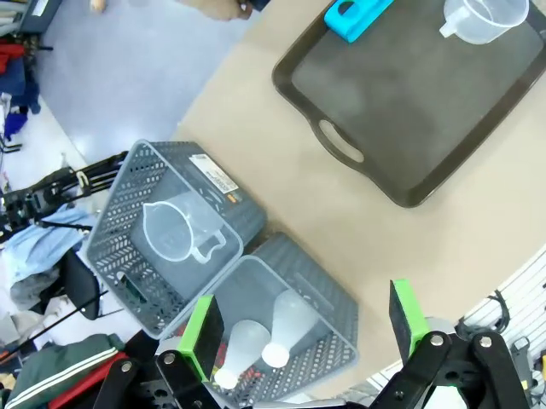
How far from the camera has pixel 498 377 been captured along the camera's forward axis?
64mm

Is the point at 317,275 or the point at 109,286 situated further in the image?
the point at 109,286

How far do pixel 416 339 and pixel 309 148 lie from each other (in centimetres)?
39.7

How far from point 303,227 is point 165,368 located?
0.423m

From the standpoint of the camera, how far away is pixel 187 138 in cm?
52.7

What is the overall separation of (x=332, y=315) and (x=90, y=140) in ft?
6.738

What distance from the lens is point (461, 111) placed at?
0.371 m

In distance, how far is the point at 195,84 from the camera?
1474mm

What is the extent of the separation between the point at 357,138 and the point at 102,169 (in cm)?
144.2

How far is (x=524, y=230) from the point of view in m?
0.382

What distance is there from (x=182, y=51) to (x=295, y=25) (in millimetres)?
1285

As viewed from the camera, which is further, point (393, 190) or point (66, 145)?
point (66, 145)

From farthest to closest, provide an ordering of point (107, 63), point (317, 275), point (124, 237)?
point (107, 63) > point (124, 237) > point (317, 275)

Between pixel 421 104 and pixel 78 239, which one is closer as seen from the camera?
pixel 421 104

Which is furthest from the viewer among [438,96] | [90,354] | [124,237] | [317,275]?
[90,354]

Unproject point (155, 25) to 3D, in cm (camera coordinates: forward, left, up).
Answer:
(144.9, 67.6, 103.8)

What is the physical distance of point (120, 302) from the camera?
1.724ft

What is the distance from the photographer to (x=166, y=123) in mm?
1590

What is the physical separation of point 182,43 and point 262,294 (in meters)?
1.434

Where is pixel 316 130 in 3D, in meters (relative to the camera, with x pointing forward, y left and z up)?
(0.419, -0.057, 0.109)

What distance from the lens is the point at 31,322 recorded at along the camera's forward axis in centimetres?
201.0

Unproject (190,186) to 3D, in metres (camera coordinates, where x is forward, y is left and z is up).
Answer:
(0.402, 0.113, 0.031)

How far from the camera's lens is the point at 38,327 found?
7.040ft
